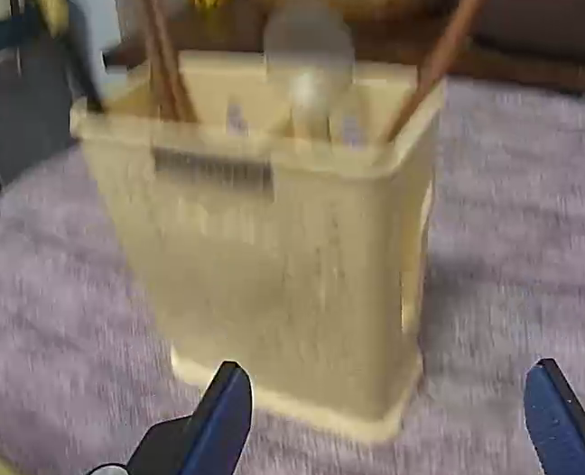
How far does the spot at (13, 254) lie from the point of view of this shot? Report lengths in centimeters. The camera is 42.0cm from the spot at (13, 254).
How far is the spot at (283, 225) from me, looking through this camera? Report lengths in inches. Looks like 7.5in.
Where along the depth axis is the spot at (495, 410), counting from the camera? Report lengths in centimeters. It's 25.5cm away.
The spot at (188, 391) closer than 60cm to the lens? yes
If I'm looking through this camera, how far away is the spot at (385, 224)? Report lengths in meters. Maybe 0.177m.
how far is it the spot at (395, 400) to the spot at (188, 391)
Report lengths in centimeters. Around 11.3cm.
